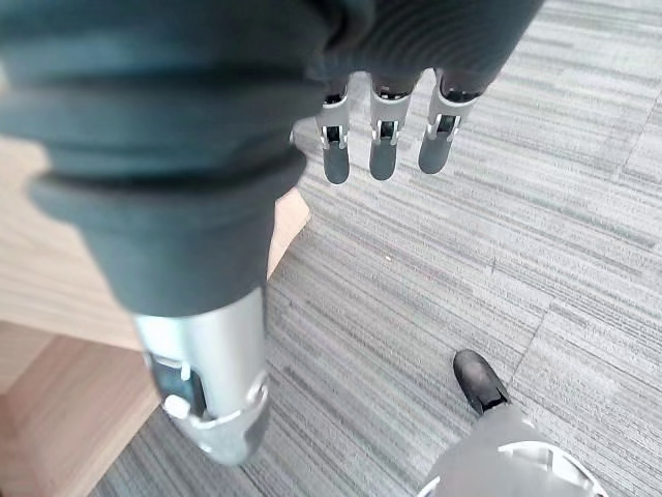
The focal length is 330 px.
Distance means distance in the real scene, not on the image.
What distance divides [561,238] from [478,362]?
27.3 cm

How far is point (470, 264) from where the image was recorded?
621 millimetres

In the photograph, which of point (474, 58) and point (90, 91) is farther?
point (474, 58)

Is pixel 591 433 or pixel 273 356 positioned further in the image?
pixel 273 356

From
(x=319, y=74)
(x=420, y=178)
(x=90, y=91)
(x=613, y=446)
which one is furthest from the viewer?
(x=420, y=178)

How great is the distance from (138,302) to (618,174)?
31.19 inches

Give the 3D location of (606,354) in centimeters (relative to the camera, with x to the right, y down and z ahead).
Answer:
(46.4, 14.4, 52.0)

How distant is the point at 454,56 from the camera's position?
72 millimetres

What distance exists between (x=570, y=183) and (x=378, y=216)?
35.2cm

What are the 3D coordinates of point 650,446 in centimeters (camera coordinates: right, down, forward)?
(49.3, 26.9, 47.0)

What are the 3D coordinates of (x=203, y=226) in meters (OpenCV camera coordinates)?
(-0.018, -0.006, 0.053)

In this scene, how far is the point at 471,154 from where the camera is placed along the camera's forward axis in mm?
673

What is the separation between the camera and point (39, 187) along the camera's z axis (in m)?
0.05

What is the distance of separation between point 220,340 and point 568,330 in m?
0.66

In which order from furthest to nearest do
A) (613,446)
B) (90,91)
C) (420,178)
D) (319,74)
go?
(420,178), (613,446), (319,74), (90,91)

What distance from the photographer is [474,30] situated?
65 mm

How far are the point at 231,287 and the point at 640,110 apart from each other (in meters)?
0.86

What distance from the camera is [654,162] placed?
566 millimetres

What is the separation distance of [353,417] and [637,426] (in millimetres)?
435

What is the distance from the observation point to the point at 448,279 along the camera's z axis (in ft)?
2.05

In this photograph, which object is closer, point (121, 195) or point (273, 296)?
point (121, 195)

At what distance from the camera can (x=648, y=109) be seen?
0.59 meters

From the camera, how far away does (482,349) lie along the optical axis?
1.899ft
